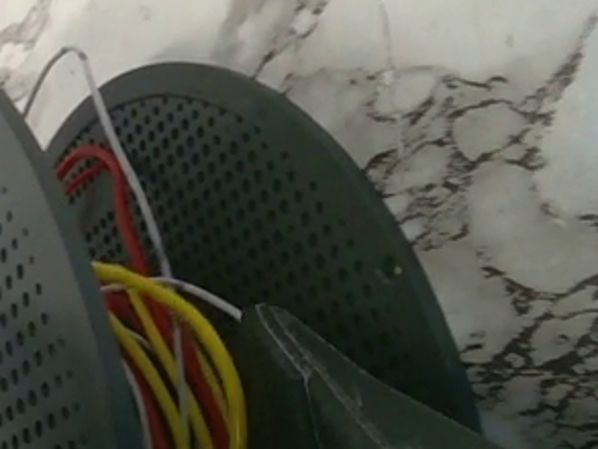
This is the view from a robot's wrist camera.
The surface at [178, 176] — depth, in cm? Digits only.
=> 19.9
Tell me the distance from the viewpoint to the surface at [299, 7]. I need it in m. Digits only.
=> 0.180
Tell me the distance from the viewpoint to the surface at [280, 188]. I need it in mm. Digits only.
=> 175
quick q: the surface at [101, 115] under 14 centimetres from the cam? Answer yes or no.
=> no
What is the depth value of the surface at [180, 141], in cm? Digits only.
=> 19.8
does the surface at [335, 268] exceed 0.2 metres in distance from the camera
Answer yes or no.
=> no
